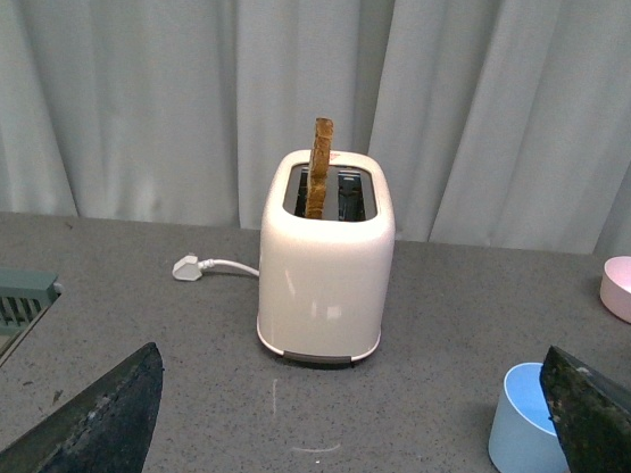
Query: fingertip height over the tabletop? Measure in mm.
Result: 283 millimetres
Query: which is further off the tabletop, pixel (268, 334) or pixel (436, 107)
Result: pixel (436, 107)
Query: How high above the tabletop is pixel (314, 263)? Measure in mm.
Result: 133 millimetres
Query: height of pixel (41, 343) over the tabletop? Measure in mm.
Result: 0 millimetres
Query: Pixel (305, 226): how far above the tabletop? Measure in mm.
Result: 165 millimetres
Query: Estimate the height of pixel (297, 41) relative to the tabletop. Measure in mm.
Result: 282 millimetres
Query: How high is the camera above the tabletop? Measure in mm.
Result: 354 millimetres
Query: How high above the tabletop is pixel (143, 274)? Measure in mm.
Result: 0 millimetres
